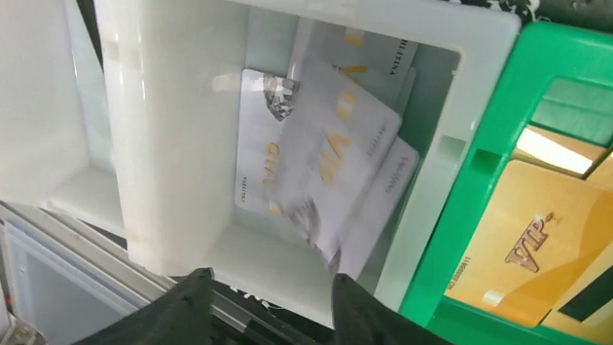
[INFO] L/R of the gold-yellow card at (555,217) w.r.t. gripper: right
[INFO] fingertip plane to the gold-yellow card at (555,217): 1.6 in
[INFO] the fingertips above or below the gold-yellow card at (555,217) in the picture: below
